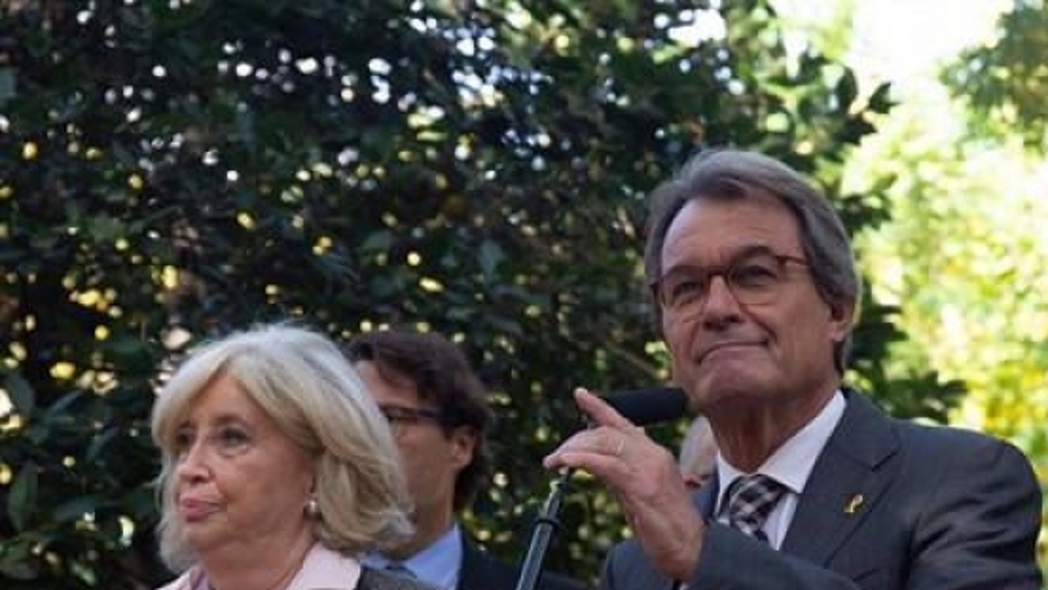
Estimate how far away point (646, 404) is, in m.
4.461
